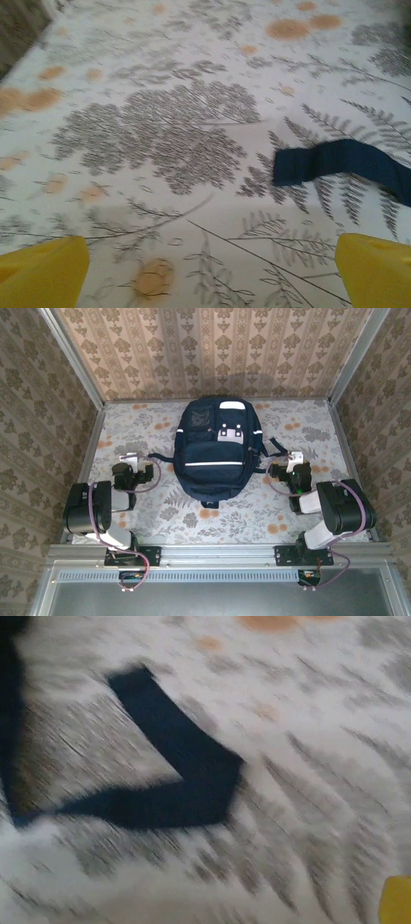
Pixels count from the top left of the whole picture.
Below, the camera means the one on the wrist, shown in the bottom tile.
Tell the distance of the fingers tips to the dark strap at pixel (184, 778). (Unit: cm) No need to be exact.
About 9 cm
